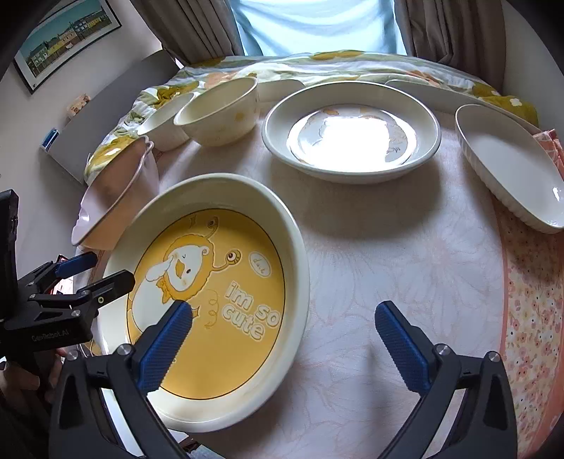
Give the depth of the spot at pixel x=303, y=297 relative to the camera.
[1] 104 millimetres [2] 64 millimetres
1
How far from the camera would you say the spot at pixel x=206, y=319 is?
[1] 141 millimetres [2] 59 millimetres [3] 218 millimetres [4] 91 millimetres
1
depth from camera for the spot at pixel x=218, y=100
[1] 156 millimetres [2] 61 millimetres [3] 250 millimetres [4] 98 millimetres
3
